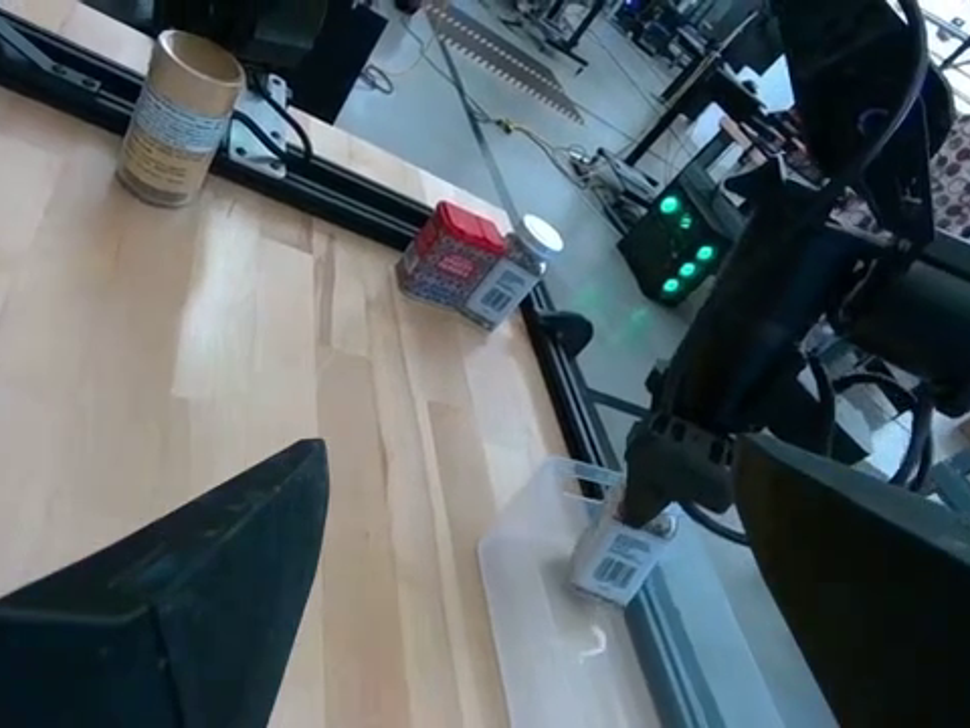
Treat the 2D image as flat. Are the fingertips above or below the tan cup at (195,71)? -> Below.
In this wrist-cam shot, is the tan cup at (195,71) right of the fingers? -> no
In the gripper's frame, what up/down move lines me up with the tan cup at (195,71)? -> 8.6 cm up.
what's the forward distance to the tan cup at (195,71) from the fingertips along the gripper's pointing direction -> Roughly 37.0 cm.
